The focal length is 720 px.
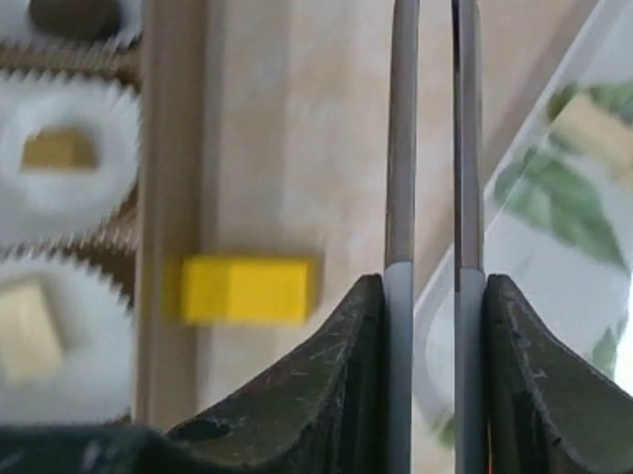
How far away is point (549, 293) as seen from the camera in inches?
11.72

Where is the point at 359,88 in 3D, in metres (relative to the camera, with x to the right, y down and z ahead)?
(0.019, -0.064, 0.309)

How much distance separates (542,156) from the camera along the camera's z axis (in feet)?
0.962

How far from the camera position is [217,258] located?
1.000 feet

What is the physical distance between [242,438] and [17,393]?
11.00 inches

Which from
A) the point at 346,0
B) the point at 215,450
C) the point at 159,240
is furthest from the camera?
the point at 346,0

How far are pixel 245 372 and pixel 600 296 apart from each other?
158 millimetres

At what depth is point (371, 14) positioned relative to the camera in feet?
1.001

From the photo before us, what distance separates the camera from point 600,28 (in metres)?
0.284

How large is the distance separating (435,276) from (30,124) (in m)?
0.176

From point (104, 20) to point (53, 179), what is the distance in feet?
0.236

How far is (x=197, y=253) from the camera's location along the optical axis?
0.320 metres

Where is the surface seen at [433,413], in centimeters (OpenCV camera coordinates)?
(5.1, 7.6, 31.1)

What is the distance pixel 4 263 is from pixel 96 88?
7.9 cm

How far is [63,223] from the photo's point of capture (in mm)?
320

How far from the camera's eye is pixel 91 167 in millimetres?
320

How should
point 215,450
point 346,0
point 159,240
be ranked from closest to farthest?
point 215,450
point 159,240
point 346,0

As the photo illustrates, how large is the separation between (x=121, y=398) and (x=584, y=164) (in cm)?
22.3

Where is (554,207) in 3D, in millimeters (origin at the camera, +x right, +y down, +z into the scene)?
(101, -12, 294)

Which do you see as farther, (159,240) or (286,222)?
(286,222)

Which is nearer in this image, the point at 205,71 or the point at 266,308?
the point at 266,308

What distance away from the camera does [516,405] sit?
8.7 centimetres
